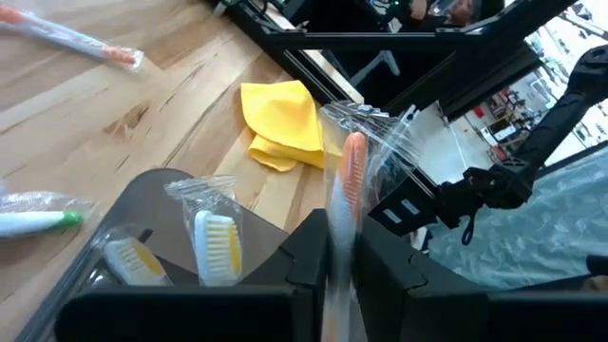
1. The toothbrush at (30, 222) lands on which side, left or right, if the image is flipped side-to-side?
right
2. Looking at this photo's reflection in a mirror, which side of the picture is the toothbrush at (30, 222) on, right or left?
right
